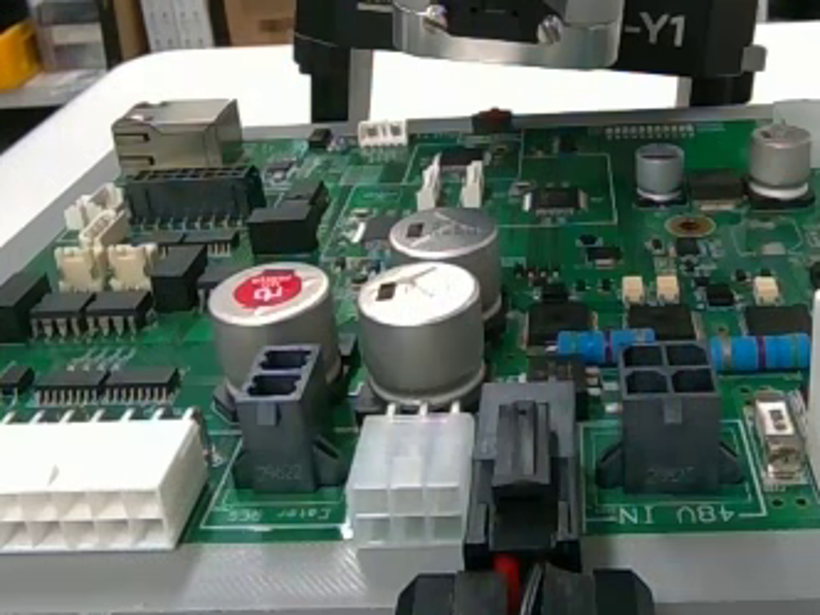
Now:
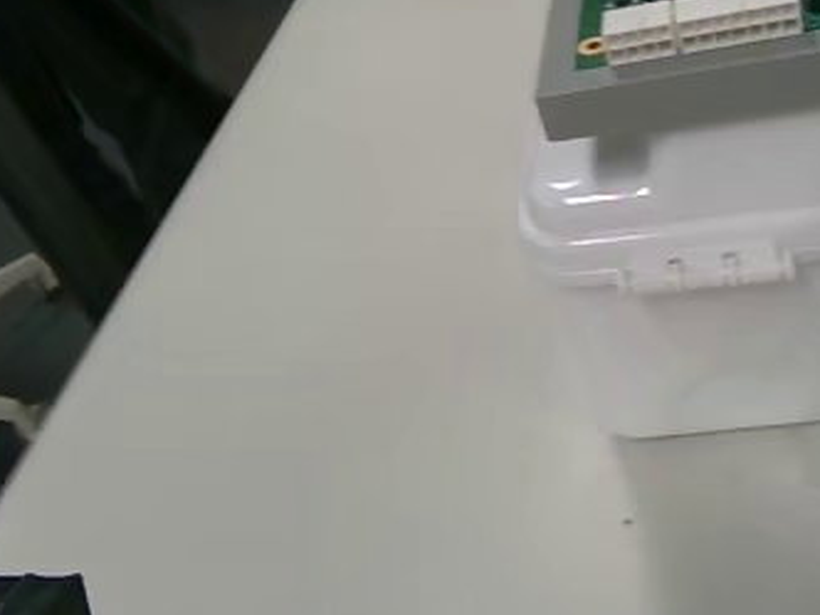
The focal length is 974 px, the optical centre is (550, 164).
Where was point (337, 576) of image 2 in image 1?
out of view
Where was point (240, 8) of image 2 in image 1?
hidden
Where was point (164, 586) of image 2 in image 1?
out of view
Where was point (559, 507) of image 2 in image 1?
out of view
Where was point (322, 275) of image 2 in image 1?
out of view
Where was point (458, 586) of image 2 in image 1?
out of view
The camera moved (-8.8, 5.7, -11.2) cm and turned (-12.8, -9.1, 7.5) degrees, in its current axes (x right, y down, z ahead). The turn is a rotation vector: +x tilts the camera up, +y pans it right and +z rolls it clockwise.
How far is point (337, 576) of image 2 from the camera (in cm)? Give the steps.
Match in image 1: out of view, so can't triangulate
Estimated depth ≈ 32.8 cm
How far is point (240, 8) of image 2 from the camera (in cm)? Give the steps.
Match in image 1: hidden, so can't triangulate
Estimated depth ≈ 261.2 cm
